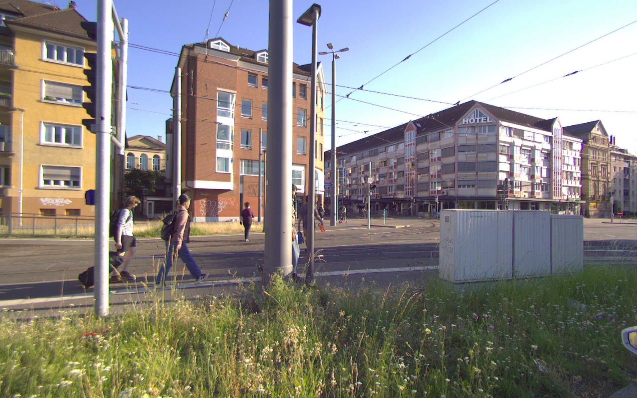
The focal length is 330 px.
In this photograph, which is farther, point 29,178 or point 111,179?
point 111,179

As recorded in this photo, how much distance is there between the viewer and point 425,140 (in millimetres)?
64765

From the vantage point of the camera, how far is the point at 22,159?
83.9ft

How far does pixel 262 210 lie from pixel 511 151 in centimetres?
6514

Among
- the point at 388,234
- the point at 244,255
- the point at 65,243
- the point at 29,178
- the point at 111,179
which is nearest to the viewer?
the point at 244,255

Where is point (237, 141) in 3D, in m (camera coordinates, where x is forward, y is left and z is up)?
(35.48, 9.06, 6.25)

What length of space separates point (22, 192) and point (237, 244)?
24878 millimetres

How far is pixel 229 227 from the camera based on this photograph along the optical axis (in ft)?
67.6

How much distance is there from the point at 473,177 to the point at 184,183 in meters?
47.3

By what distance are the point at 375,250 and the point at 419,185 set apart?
58999 millimetres

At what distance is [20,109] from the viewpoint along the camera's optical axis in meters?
25.4

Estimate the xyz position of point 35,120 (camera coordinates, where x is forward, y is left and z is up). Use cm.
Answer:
(2596, 2269, 618)

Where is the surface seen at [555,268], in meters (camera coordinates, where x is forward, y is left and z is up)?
(5.46, -3.92, -1.07)

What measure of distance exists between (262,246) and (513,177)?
65133 mm

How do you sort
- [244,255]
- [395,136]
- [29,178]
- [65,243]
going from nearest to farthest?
[244,255] < [65,243] < [29,178] < [395,136]

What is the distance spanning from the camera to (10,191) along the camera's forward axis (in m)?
25.2

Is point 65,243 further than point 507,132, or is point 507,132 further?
point 507,132

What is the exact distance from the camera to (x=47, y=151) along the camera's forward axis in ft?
86.3

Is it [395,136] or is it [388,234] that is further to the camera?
[395,136]

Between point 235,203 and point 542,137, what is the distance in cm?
6283

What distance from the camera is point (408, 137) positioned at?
69392 mm

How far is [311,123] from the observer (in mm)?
5474

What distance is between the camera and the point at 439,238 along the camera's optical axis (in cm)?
518
